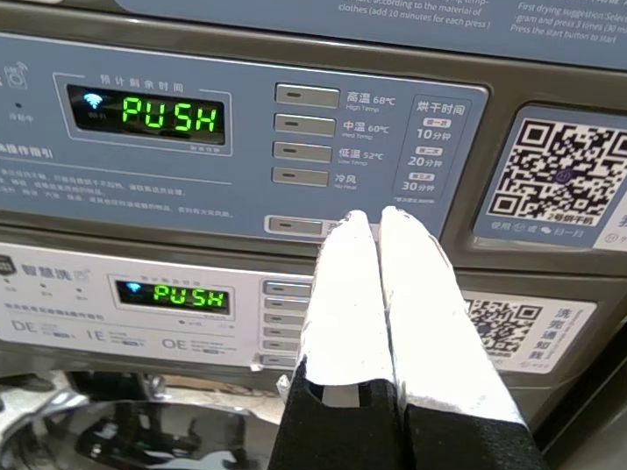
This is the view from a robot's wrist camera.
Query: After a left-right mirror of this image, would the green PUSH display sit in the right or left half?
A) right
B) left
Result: A)
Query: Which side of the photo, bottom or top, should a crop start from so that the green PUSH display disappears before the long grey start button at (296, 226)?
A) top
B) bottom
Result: A)
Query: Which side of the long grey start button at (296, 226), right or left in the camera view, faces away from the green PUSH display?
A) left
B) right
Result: B)
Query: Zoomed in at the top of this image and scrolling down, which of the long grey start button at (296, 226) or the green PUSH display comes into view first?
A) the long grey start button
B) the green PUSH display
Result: B)
